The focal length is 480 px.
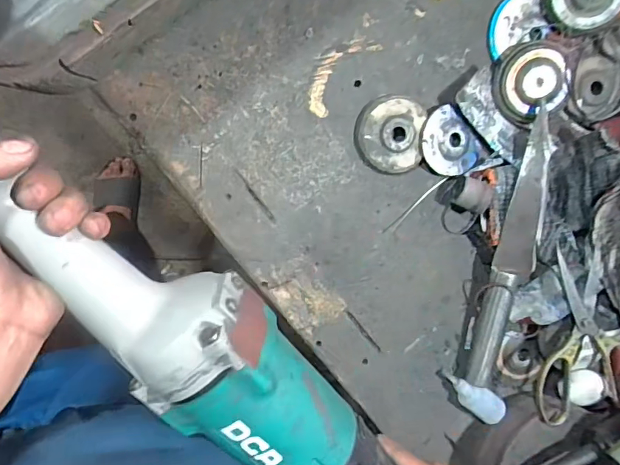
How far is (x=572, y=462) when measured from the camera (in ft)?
1.754

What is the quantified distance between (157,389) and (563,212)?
0.464 meters

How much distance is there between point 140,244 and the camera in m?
1.330

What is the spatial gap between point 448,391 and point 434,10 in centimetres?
43.2

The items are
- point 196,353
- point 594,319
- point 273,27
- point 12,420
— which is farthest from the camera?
point 594,319

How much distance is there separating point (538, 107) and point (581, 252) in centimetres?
16.7

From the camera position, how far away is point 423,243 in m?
0.545

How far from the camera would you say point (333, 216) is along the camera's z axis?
52.5 cm

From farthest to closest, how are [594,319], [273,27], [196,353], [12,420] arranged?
[594,319] > [273,27] > [12,420] > [196,353]

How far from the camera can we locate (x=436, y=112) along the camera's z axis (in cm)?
51.5

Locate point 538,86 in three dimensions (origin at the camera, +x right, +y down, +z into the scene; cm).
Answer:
(24.0, -15.3, 51.1)

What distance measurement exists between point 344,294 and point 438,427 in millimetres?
214

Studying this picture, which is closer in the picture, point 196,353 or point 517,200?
point 196,353

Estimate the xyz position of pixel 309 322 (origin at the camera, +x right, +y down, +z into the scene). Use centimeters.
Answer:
(-0.1, 10.3, 54.4)

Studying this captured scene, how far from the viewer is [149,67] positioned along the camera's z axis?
18.52 inches

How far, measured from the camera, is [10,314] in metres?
0.240

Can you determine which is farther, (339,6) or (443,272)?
(443,272)

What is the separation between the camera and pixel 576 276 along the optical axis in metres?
0.527

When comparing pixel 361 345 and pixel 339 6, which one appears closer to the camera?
pixel 339 6

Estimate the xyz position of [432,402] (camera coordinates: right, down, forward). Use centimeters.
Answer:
(14.8, 20.6, 58.5)

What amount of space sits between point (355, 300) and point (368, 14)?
1.013ft

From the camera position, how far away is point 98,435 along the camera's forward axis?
0.308m

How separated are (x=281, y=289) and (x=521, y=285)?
27.6 centimetres
